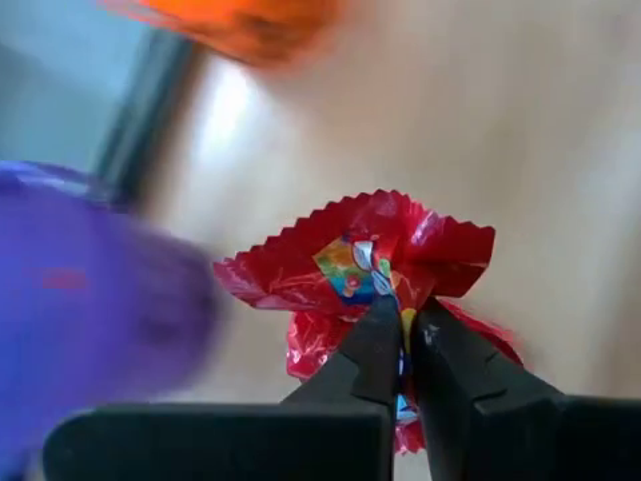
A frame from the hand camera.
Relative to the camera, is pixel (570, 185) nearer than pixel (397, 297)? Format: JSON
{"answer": false}

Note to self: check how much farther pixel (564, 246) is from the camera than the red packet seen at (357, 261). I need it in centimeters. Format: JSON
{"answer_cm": 9.4}

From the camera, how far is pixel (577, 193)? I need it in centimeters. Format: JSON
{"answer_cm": 20.4}

